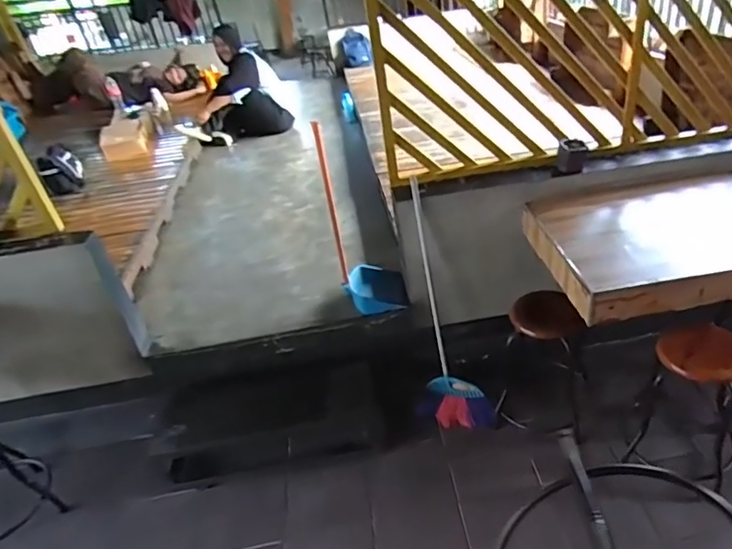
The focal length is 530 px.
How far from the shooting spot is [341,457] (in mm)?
2040

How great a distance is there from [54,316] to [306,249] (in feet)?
3.373

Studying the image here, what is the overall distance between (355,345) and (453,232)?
615 mm

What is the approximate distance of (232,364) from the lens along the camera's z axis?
2.117 meters

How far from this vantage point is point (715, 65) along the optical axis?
190.4 centimetres

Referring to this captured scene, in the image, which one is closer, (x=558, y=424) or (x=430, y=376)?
(x=558, y=424)

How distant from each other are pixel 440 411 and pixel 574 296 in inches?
31.48

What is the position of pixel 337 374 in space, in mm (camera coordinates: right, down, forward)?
(-107, 415, 2165)

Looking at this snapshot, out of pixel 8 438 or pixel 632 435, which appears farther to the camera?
pixel 8 438

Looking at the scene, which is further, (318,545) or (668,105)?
(668,105)

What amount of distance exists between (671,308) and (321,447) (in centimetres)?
136.3

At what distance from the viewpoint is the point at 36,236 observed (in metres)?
2.046

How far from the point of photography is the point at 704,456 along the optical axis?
5.325 ft

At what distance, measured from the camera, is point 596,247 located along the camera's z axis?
6.165 feet

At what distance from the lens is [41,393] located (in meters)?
2.192

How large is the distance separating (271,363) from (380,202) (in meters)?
1.183

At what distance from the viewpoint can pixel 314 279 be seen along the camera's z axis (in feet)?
7.819

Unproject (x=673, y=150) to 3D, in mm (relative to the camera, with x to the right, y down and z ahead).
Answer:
(1178, -470, 1937)

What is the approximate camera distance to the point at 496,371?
2012 millimetres

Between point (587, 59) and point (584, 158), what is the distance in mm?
327

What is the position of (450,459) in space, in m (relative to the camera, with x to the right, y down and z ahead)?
(0.320, 0.701, 1.918)
